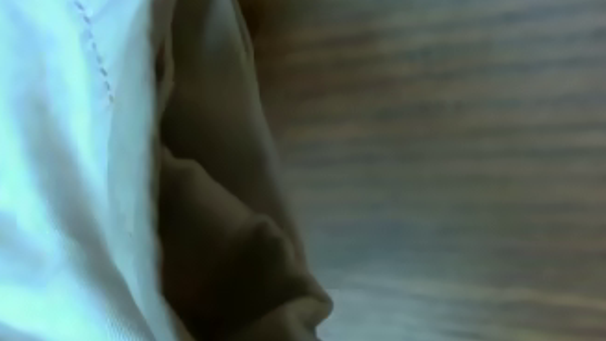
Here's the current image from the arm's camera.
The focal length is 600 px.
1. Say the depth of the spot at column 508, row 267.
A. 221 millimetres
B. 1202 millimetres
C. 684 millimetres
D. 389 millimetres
A
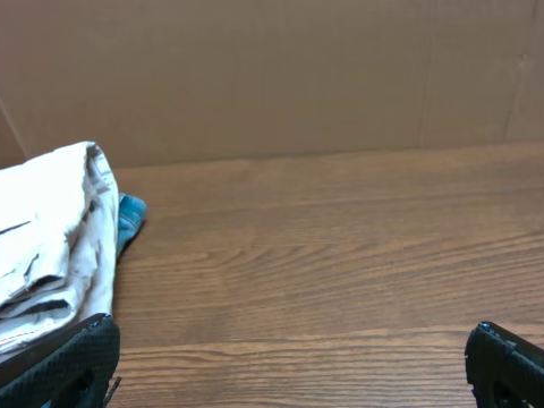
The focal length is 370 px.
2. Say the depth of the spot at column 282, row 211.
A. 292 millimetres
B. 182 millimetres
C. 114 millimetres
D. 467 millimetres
D
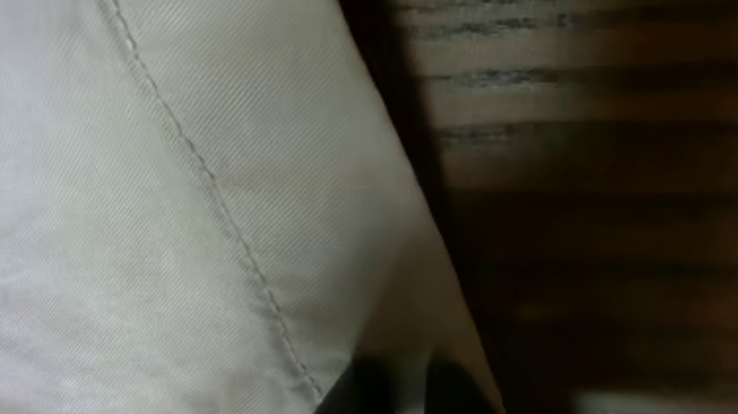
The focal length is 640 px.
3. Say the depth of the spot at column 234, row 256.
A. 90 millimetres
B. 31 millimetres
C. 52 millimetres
A
